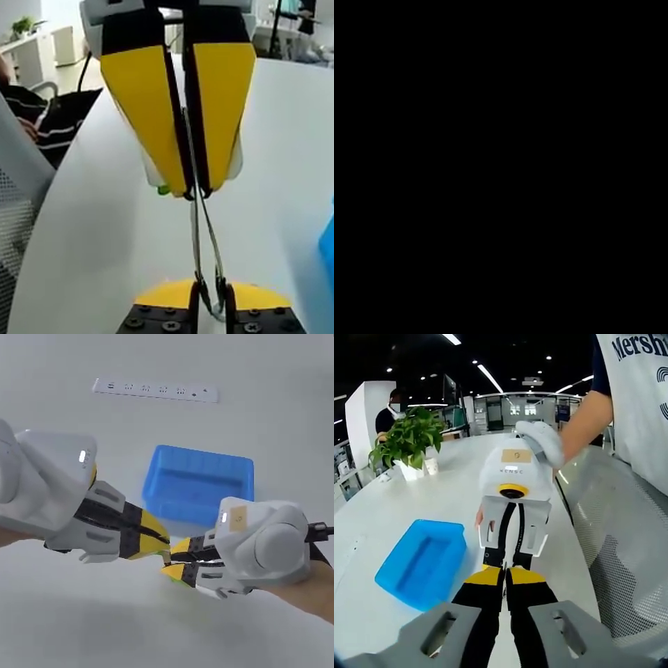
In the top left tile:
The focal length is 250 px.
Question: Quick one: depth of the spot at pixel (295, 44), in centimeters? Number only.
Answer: 192.5

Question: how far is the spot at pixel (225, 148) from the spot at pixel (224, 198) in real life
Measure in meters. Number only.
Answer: 0.148

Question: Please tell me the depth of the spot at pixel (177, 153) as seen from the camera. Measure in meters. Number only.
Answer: 0.069

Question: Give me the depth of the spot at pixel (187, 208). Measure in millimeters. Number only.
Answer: 203

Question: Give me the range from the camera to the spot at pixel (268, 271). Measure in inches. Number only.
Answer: 5.9

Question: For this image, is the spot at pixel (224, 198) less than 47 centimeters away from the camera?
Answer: Yes.

